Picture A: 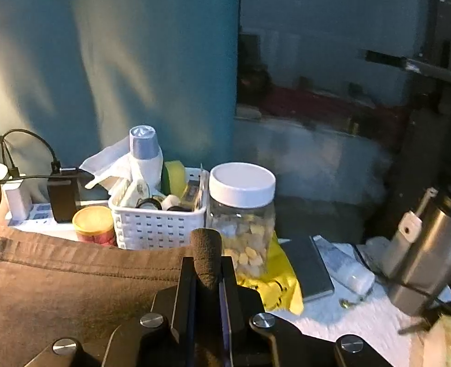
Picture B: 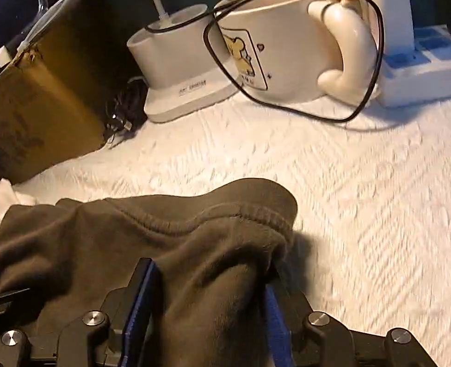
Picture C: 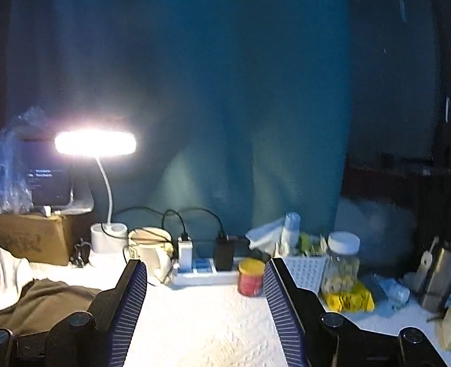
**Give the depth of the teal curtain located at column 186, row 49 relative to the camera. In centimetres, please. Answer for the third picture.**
approximately 48.6 cm

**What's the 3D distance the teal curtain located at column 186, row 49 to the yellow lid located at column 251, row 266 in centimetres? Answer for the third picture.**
approximately 44.3 cm

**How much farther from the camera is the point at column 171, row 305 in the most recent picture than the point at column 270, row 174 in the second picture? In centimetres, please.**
33.5 cm

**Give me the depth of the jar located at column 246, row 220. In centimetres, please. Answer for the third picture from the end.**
approximately 26.8 cm

